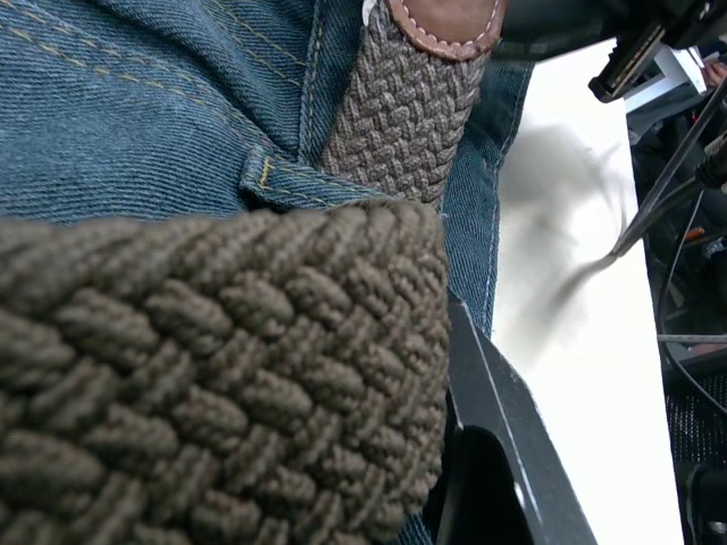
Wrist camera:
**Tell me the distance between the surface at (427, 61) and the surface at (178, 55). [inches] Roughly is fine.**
approx. 2 in

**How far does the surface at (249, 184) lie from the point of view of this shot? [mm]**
approx. 98 mm

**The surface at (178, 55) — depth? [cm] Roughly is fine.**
approx. 10 cm

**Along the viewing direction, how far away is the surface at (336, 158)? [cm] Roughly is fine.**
approx. 10 cm

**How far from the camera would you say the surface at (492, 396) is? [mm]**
approx. 63 mm

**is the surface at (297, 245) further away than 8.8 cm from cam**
nope

